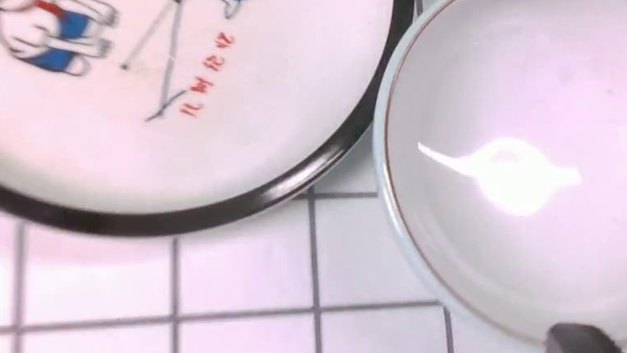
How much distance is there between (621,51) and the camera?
26.4cm

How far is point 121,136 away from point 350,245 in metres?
0.085

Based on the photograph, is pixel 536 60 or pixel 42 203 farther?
pixel 536 60

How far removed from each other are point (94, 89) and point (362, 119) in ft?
0.288

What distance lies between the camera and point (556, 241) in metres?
0.267

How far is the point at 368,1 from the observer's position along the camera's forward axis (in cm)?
26.2

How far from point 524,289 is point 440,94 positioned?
3.01 inches

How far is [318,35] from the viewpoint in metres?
0.261

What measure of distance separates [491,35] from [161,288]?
14.5cm

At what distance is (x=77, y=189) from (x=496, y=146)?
150mm

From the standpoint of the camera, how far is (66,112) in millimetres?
241

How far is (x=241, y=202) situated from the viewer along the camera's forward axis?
23.3cm

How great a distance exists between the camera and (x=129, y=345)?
234mm

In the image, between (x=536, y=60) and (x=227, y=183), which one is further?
(x=536, y=60)

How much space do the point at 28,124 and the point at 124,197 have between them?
3.8 centimetres

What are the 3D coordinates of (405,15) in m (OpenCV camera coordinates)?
(0.032, -0.057, 0.259)

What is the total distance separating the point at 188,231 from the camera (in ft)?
0.745

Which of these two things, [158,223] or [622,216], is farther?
[622,216]

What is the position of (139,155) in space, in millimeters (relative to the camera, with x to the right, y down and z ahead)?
(-56, -7, 241)

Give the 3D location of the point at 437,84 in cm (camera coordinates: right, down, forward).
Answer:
(4.5, -3.3, 26.6)

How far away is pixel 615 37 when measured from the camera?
263mm
